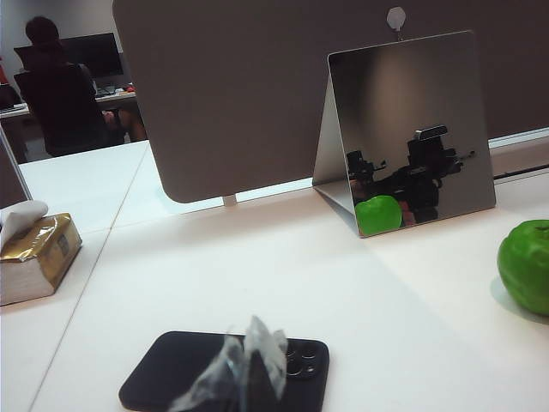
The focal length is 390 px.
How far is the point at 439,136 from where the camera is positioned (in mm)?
508

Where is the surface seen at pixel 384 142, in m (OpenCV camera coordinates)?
(0.131, -0.082, 0.497)

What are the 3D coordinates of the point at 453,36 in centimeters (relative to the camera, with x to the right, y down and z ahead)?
(21.7, -21.6, 49.6)

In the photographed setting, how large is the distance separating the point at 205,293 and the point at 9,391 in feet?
0.64

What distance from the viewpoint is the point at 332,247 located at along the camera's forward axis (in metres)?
0.49

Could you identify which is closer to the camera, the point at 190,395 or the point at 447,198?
the point at 190,395

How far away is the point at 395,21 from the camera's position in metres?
0.61

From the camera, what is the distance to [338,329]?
356mm

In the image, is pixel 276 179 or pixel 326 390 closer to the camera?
pixel 326 390

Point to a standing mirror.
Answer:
(412,130)

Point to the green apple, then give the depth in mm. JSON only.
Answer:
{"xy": [525, 265], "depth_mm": 316}

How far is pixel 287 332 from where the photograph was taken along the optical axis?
36.1 cm

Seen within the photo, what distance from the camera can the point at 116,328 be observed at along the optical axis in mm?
406

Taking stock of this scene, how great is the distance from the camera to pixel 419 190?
1.673 feet

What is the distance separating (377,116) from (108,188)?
0.64 m

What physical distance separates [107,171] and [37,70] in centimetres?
202.5

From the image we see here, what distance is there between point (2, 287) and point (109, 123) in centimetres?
307.1

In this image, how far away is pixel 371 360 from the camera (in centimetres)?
31.7

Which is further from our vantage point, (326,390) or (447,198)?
(447,198)

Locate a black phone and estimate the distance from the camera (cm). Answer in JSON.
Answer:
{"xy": [175, 365], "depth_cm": 33.1}
